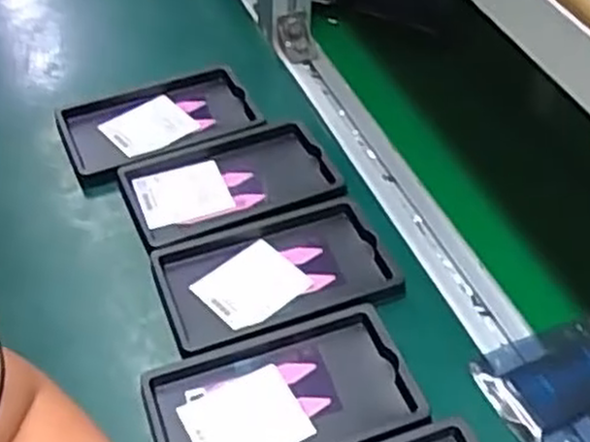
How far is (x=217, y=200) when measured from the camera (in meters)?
0.603

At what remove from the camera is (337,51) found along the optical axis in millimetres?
778

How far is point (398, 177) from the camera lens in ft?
2.060

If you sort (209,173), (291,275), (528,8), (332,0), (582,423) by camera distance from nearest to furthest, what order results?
(528,8), (582,423), (291,275), (209,173), (332,0)

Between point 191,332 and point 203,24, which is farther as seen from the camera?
point 203,24

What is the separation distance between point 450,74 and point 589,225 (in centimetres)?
29.0

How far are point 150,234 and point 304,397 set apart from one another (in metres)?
0.170

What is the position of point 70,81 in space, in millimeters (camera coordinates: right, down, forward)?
(-222, -138, 764)

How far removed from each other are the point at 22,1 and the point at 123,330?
0.438 meters

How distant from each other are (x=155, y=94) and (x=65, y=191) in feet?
0.415

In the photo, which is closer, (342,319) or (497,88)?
(342,319)

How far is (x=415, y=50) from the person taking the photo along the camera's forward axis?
2.740 ft

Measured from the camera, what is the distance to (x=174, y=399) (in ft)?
1.569

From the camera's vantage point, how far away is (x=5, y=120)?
0.656 m

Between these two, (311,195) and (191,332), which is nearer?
(191,332)

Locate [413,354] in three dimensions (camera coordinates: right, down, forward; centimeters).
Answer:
(7.8, 8.8, 50.7)

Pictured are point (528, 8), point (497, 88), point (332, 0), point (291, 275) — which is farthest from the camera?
point (497, 88)

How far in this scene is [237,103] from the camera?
0.671 m

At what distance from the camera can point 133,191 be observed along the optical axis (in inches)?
23.51

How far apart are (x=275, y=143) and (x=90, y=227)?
162 millimetres

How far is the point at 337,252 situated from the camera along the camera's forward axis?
22.10 inches

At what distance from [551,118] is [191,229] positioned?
1.577 feet

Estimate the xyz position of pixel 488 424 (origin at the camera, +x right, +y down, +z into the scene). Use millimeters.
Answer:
(117, 123, 467)
